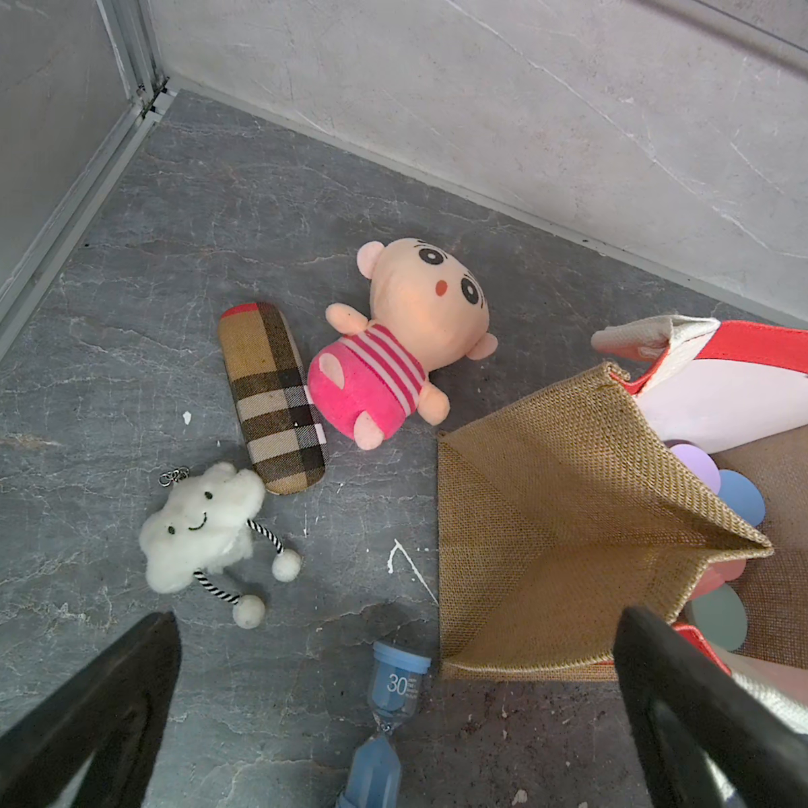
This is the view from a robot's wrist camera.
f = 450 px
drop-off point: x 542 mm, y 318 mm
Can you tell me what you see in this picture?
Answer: A pink plush doll, a plaid case, a smiling white cloud plush and a blue sand timer lie on a grey marbled surface beside an open woven storage box.
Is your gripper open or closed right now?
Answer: It's open
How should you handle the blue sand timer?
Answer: Grip it gently around its body, since the clear part may be fragile.
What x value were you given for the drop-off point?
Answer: 542 mm
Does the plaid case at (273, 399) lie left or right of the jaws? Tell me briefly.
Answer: Left!
